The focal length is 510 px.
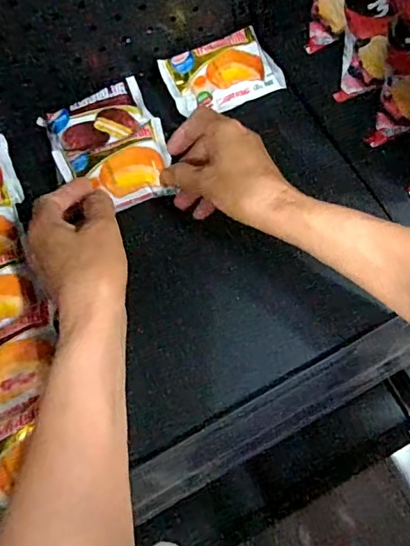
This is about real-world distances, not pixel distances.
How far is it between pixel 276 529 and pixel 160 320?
0.374 meters

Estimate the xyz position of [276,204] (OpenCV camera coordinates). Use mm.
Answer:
(54, -52, 373)

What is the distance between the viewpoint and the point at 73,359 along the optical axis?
0.327 meters

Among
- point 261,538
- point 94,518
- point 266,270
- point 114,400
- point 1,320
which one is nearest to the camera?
point 94,518

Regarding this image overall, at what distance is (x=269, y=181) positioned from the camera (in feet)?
1.255

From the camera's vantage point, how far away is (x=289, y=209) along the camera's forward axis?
0.365m

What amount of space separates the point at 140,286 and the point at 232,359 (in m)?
0.110

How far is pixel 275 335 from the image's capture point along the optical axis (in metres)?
0.495

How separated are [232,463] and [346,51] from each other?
41.3 cm

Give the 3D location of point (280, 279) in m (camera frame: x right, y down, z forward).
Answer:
(0.075, 0.006, 0.496)

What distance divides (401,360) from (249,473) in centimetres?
30.7

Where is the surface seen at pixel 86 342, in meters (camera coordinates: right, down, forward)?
(-0.073, 0.043, 0.334)

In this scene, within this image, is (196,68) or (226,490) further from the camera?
(226,490)

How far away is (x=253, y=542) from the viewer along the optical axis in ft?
2.179

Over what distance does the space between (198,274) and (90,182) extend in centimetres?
12.9

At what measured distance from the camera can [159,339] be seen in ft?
1.574

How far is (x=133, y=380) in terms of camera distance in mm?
466

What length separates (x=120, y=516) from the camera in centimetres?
30.6

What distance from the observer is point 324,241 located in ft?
1.159

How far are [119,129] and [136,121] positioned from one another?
0.020 meters

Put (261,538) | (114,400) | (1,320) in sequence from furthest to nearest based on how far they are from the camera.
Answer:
(261,538)
(1,320)
(114,400)

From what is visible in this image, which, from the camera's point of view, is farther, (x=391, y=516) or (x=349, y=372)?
(x=391, y=516)
